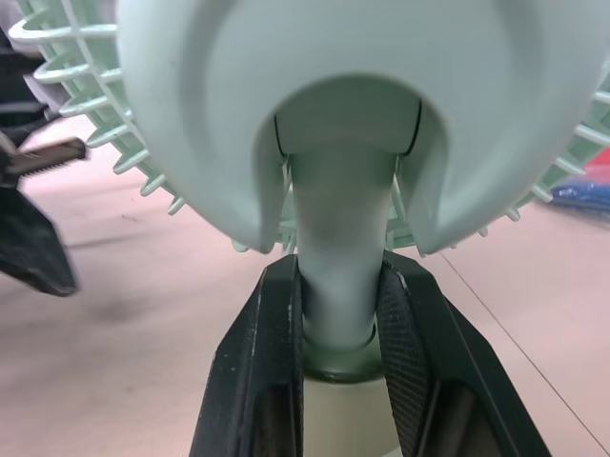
Q1. Please tell me whether the spot at (445, 266) or the spot at (559, 315) is farther from the camera.
A1. spot at (445, 266)

Q2. In this image, is the spot at (377, 285) over 0.05 m away from the camera?
A2. Yes.

Q3. In this picture, how far from the camera is the spot at (406, 150)? (Unit: meters) Number only.
A3. 0.062

Q4. What's the depth of the spot at (142, 244) in this frame? (Unit: meters) Number only.
A4. 0.301

